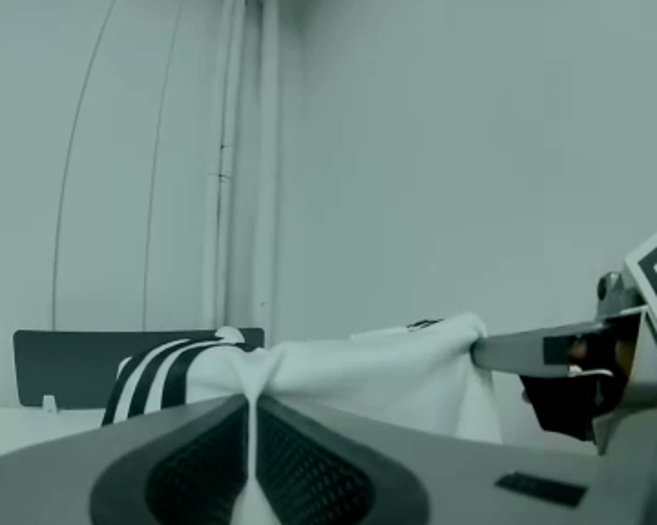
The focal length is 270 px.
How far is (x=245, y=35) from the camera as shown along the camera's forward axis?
1080 mm

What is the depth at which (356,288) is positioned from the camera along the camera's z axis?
1.06 metres

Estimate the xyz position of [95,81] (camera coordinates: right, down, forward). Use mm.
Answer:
(-778, -669, 637)

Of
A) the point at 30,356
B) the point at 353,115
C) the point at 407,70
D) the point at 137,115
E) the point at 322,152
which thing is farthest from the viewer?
the point at 322,152

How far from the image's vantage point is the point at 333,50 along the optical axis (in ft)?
3.84

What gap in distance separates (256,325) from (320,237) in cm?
47.1

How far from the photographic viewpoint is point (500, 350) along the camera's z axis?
181mm

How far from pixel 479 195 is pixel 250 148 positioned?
864 millimetres

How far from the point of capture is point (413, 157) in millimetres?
916

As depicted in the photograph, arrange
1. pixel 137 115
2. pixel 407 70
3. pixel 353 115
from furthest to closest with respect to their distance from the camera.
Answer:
pixel 353 115
pixel 407 70
pixel 137 115

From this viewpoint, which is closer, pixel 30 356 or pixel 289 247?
pixel 30 356

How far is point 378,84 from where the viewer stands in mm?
1001

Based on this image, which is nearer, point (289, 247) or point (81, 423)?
point (81, 423)

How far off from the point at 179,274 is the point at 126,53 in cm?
90.2

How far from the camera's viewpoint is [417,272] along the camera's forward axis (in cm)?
89.8

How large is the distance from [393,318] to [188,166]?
2.977ft

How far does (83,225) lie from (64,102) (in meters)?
0.45

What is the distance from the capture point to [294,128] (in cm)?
125.4

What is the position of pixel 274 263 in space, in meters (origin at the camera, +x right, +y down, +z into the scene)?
(-0.225, 0.004, 1.148)

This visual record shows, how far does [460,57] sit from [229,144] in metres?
0.86

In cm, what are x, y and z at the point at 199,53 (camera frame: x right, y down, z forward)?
(-49.4, -90.6, 91.3)

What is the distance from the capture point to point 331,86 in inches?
46.53
